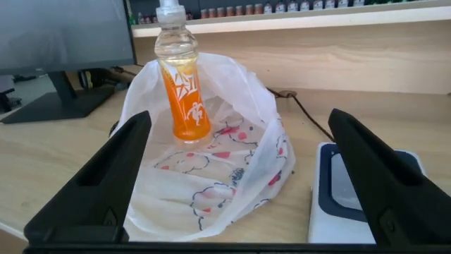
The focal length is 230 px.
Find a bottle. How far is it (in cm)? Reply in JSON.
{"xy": [176, 43], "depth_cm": 34.1}
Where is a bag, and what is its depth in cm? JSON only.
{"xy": [202, 186], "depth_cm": 32.5}
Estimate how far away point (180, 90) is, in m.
0.366
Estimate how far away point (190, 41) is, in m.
0.348
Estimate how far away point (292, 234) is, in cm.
24.6
